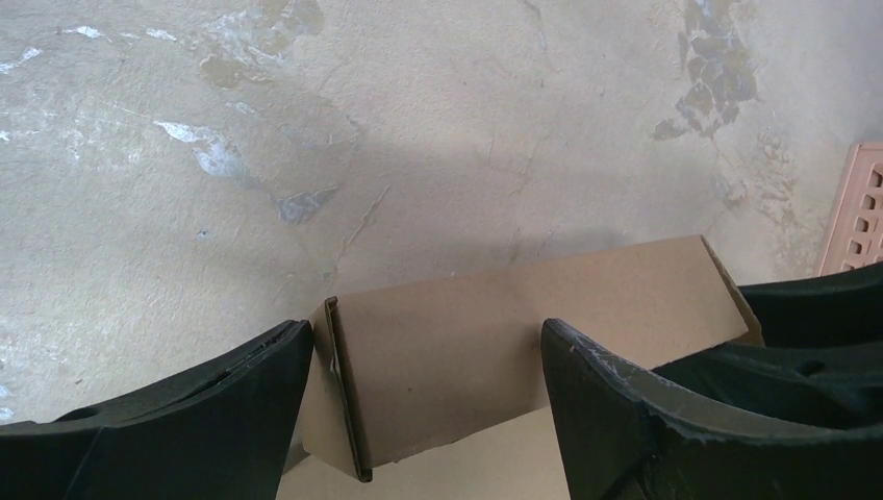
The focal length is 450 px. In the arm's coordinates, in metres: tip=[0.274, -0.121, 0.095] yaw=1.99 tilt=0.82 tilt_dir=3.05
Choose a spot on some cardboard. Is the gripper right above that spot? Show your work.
Cardboard: pixel (427, 372)
Going straight down, the gripper lands at: (424, 329)
Offset right in the image ≈ -0.006 m
Offset up in the image ≈ -0.008 m
Image right, in the arm's axes = (cos(yaw), sin(yaw)) = (cos(1.99), sin(1.99)) = (-0.407, 0.913)
Image up, in the arm's axes = (-sin(yaw), cos(yaw)) = (-0.913, -0.407)
Move = offset right × image right + offset up × image up = -0.006 × (-0.407, 0.913) + (-0.008) × (-0.913, -0.407) = (0.010, -0.002) m
Target = tip + move = (0.274, -0.121) + (0.010, -0.002) = (0.284, -0.123) m
Distance to move = √(0.010² + (-0.002)²) = 0.010 m
Lined up (within 0.02 m)? 0.010 < 0.02, so yes
